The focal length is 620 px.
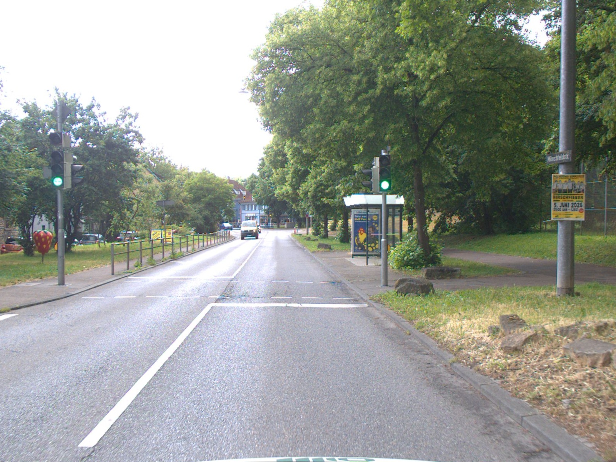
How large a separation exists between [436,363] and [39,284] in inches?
490

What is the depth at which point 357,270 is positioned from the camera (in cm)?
2233

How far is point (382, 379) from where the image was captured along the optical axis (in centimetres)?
643

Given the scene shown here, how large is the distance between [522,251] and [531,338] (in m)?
23.1

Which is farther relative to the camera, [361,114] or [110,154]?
[110,154]

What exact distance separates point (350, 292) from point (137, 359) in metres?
8.48

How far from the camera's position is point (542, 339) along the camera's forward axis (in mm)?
6540

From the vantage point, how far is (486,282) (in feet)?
54.4

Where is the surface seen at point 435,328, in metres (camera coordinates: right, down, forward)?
(1.82, 1.34, 8.94)

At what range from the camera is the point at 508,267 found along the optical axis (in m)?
20.6

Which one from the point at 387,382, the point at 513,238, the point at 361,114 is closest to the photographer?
the point at 387,382

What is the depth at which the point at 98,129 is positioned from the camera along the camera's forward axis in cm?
2904

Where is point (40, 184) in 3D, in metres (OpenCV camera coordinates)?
(-11.00, -1.81, 25.28)

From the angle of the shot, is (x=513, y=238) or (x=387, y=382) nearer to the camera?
(x=387, y=382)

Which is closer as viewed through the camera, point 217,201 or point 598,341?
point 598,341

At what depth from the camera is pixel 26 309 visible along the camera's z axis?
39.2ft

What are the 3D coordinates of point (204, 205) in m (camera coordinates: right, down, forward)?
(-12.44, -2.89, 74.09)

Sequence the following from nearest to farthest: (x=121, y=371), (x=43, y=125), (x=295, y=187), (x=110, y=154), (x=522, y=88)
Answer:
(x=121, y=371), (x=522, y=88), (x=43, y=125), (x=110, y=154), (x=295, y=187)

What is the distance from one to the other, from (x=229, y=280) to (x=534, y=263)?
35.8ft

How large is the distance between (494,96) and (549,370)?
1713cm

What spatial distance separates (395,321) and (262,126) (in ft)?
36.2

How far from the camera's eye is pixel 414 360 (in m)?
7.45

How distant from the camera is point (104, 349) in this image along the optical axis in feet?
26.9
